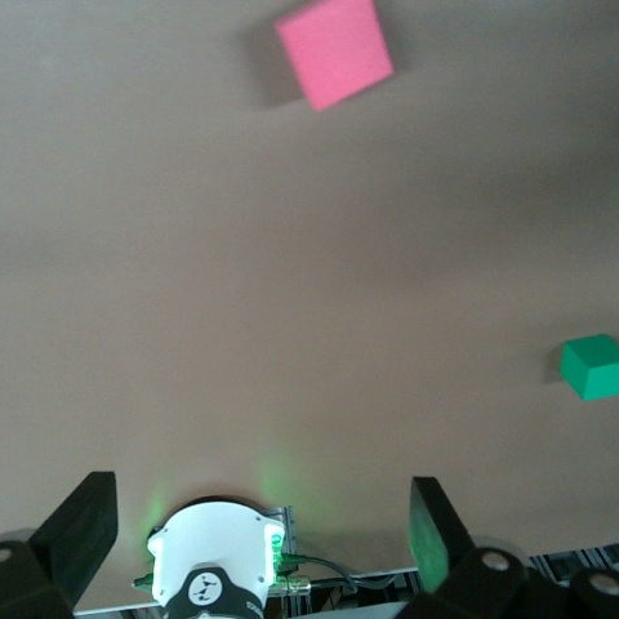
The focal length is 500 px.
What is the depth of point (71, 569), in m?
0.12
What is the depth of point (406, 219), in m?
0.47
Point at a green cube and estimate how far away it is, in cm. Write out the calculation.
Location: (596, 366)
Endpoints: (591, 337), (602, 398)
Size in pixels = sqrt((602 - 591)^2 + (398 - 337)^2) = 62 px
Actual size ≈ 6.9 cm
Distance = focal length * actual size / size in pixels = 500 * 6.9 / 62 = 55.6 cm
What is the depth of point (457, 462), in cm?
67.6
